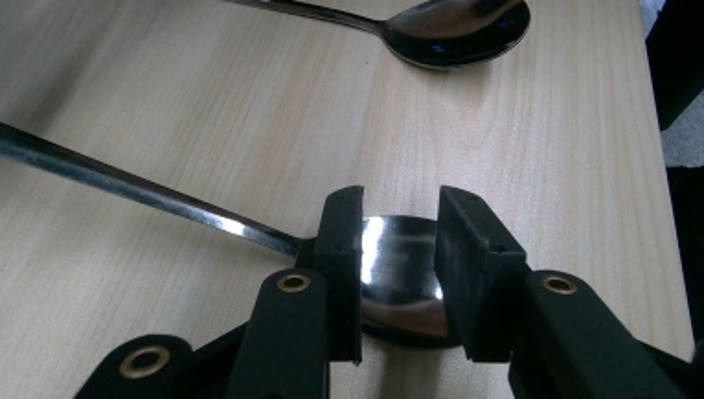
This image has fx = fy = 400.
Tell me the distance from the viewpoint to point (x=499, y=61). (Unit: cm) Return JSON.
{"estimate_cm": 14.8}
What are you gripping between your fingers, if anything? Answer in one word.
Nothing
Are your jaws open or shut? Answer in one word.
Open
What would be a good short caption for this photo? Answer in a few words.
Gripper above spoons on a wooden table
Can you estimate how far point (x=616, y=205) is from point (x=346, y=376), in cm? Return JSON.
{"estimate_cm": 10.0}
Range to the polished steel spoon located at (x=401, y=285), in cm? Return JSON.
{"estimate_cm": 8.8}
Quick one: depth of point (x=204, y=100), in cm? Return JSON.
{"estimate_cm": 13.4}
